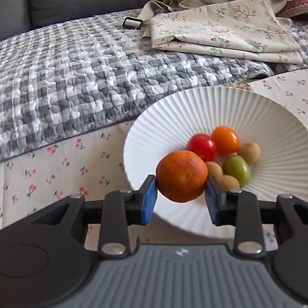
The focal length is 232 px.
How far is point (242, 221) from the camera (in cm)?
7.6
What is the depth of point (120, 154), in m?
0.281
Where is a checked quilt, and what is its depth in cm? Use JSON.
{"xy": [60, 79], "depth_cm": 31.7}
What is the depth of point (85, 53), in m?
0.377
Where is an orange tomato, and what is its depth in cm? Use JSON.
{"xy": [225, 139], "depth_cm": 25.9}
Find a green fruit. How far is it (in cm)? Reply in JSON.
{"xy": [236, 169], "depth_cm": 23.0}
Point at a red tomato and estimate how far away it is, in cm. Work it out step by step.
Pixel: (202, 146)
Opposite edges: (191, 137), (215, 154)
Size in the image = sqrt((215 - 191)^2 + (154 - 137)^2) = 29 px
Actual size ≈ 3.2 cm
Depth = focal length * actual size / size in the image = 232 * 3.2 / 29 = 25.6 cm
